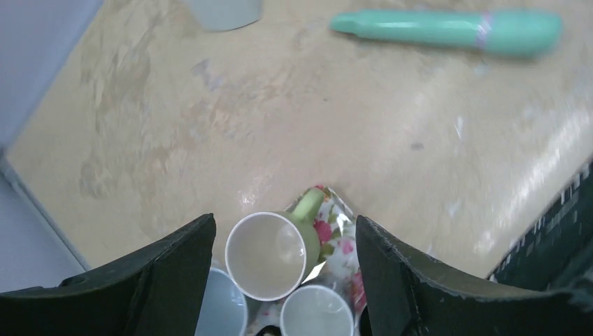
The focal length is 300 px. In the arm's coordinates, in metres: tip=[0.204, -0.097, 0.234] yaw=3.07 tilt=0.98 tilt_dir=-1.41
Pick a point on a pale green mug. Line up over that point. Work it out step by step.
Pale green mug: pixel (273, 248)
Where the gripper would land: (352, 209)
Gap right in the image ≈ -0.072 m
Gap up in the image ≈ -0.039 m
Image right, in the arm's axes = (cos(yaw), sin(yaw)) = (cos(3.07), sin(3.07)) = (-0.997, 0.072)
Image up, in the arm's axes = (-sin(yaw), cos(yaw)) = (-0.072, -0.997)
Move = gap right * image right + gap up * image up = -0.072 * (-0.997, 0.072) + (-0.039) * (-0.072, -0.997) = (0.075, 0.034) m
New position = tip + move = (0.204, -0.097) + (0.075, 0.034) = (0.279, -0.063) m
Distance to move = sqrt(0.075^2 + 0.034^2) = 0.082 m
Lined up already (within 0.02 m)? 0.082 >= 0.02, so no
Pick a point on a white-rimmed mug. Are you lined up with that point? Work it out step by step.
White-rimmed mug: pixel (317, 311)
Where the gripper would land: (352, 209)
Gap right in the image ≈ -0.027 m
Gap up in the image ≈ -0.101 m
Image right, in the arm's axes = (cos(yaw), sin(yaw)) = (cos(3.07), sin(3.07)) = (-0.997, 0.072)
Image up, in the arm's axes = (-sin(yaw), cos(yaw)) = (-0.072, -0.997)
Move = gap right * image right + gap up * image up = -0.027 * (-0.997, 0.072) + (-0.101) * (-0.072, -0.997) = (0.034, 0.099) m
New position = tip + move = (0.204, -0.097) + (0.034, 0.099) = (0.238, 0.002) m
Distance to move = sqrt(0.034^2 + 0.099^2) = 0.105 m
Lined up (within 0.02 m)? 0.105 >= 0.02, so no
